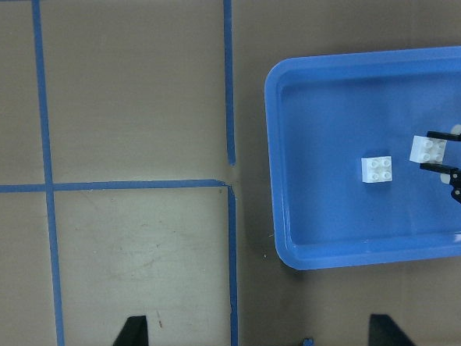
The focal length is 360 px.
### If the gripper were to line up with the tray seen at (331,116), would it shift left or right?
right

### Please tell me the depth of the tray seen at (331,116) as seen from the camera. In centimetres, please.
47.8 centimeters

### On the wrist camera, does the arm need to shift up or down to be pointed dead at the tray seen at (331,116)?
up

